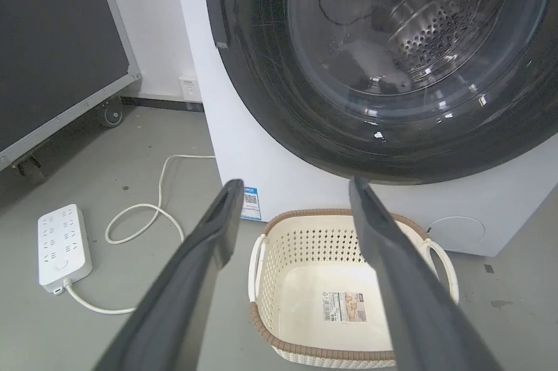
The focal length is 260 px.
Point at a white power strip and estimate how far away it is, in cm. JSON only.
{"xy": [60, 246], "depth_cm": 60.5}
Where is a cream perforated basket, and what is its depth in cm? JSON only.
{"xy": [280, 220], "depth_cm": 49.7}
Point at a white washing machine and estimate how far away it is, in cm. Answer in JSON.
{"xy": [237, 144], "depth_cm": 50.8}
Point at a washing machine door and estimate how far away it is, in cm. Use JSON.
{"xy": [280, 117], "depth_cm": 41.3}
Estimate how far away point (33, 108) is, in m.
0.720
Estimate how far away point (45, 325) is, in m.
0.496
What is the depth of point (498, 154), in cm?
36.5
